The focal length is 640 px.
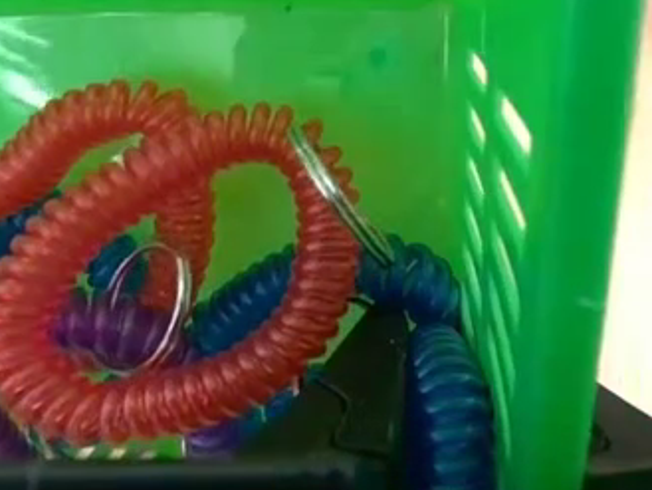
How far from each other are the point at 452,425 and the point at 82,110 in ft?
0.232

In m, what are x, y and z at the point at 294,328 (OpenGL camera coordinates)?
(-0.005, -0.013, -0.101)

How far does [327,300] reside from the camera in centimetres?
10.0

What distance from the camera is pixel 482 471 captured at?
77 mm

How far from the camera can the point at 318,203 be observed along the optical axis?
9.8 centimetres

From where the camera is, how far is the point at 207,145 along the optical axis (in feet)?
0.320

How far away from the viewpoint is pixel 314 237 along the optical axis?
0.326 feet

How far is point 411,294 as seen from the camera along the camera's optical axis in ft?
0.333

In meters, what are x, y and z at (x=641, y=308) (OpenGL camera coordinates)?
(0.126, -0.025, -0.247)

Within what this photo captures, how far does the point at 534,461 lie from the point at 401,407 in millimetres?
15

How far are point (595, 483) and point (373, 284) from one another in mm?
54

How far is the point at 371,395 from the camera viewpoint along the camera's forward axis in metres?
0.072

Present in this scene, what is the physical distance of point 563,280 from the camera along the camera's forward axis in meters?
0.054

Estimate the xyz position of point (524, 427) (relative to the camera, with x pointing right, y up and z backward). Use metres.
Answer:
(0.020, -0.018, -0.063)

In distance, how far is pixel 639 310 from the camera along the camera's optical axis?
24.7cm
